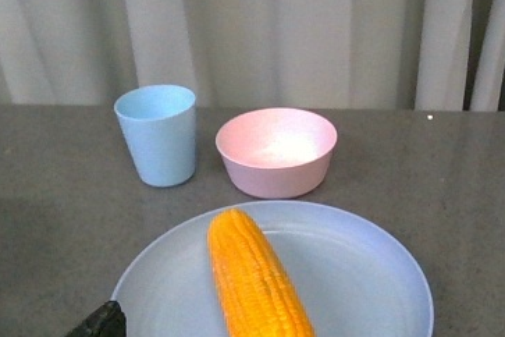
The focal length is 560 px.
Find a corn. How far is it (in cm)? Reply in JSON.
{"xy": [267, 322], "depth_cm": 34.5}
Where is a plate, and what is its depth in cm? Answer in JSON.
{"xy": [363, 288], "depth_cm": 42.8}
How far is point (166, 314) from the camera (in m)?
0.41
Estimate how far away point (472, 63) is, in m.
0.68
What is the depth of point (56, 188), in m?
0.56
